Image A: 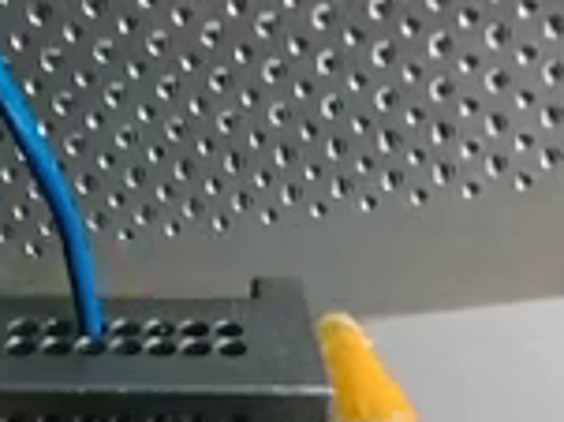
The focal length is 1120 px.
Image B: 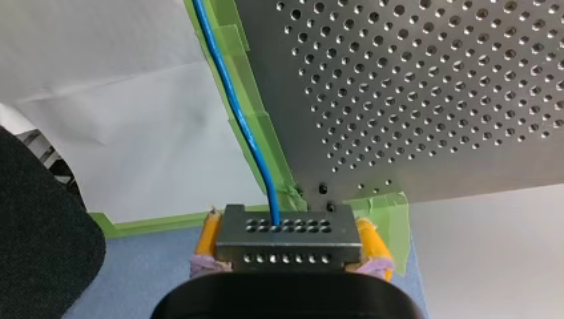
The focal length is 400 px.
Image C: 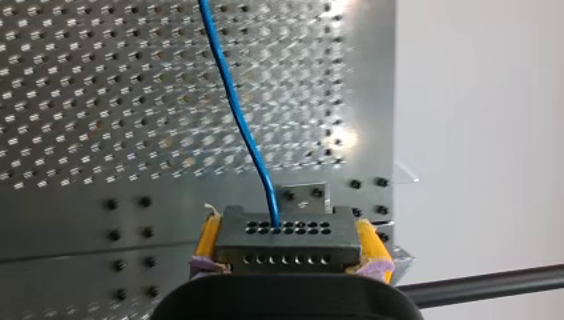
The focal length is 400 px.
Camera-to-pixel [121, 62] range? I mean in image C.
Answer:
36.5 cm or so.
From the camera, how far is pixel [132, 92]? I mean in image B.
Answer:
It's roughly 41.9 cm from the lens.
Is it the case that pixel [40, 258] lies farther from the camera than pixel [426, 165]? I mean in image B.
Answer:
yes
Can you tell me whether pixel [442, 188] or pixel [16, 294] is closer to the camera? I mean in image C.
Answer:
Pixel [16, 294], by the look of it.
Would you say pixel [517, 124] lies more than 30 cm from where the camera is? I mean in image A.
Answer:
yes
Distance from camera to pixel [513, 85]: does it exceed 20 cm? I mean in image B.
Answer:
yes
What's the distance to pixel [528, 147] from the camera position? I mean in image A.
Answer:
I'd say 45.6 cm.
